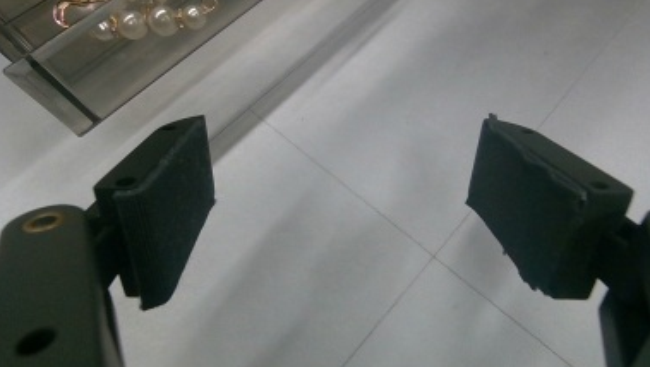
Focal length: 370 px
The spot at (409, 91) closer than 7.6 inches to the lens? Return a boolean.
true
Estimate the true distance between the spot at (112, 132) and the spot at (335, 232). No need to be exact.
roughly 4 inches
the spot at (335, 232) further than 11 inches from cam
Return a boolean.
false
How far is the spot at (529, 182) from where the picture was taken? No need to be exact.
roughly 3 inches
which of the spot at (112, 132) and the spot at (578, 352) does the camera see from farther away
the spot at (112, 132)
